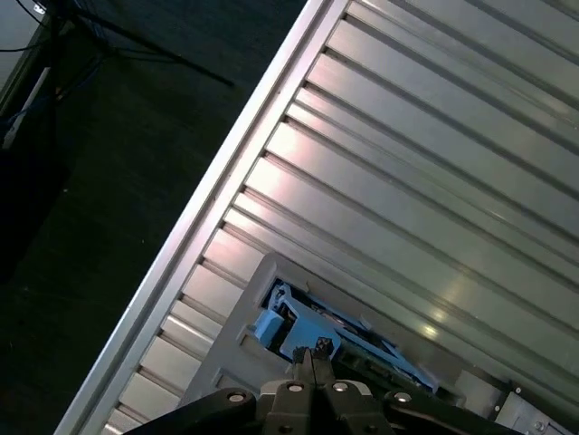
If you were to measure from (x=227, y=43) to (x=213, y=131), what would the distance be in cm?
30.4

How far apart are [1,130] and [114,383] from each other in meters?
0.921

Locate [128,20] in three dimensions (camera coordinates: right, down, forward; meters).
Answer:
(-0.542, -0.677, 1.193)

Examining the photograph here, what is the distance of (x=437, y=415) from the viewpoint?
3.95 inches

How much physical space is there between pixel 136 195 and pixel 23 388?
71.6 centimetres

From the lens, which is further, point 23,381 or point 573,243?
point 23,381

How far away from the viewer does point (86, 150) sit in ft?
3.820

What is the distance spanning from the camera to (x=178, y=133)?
1169 mm

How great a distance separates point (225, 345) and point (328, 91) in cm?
26.3

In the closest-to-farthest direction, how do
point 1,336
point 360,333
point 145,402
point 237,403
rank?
point 237,403 → point 360,333 → point 145,402 → point 1,336

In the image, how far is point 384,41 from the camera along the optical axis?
352 millimetres

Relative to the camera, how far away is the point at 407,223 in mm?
347

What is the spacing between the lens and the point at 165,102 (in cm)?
117.3

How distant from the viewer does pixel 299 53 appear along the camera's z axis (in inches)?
13.91

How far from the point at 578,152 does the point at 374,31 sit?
235 millimetres

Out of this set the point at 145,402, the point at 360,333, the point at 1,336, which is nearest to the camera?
the point at 360,333

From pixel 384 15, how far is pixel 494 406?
0.397 metres

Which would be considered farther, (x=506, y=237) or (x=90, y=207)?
(x=90, y=207)

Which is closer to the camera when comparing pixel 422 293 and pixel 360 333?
pixel 360 333

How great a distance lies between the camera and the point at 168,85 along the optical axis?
1.175 m

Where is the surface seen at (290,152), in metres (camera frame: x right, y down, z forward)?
(0.001, -0.067, 0.349)

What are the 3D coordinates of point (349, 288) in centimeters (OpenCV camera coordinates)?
(5.8, 6.4, 34.5)

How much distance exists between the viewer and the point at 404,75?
35.1cm
